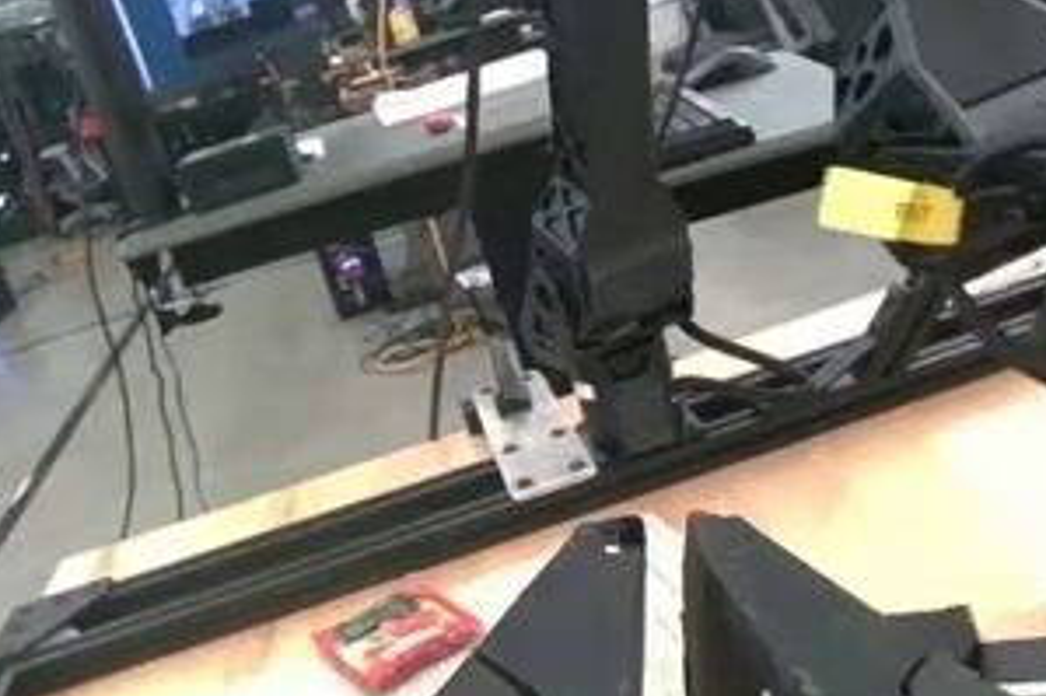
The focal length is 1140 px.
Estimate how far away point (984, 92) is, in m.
0.32
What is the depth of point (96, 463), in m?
3.58
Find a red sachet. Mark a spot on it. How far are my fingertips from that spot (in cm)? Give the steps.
Where the fingertips would meet: at (646, 545), depth ≈ 11.0 cm
Red sachet: at (411, 631), depth ≈ 55.0 cm
Forward = object depth - fingertip depth = 55.0 - 11.0 = 44.0 cm
Right of the fingertips ≈ -7.3 cm
Down from the fingertips ≈ 11.9 cm
Total distance = √(forward² + right² + down²) = √(44.0² + (-7.3)² + 11.9²) = 46.2 cm
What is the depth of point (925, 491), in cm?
54.9
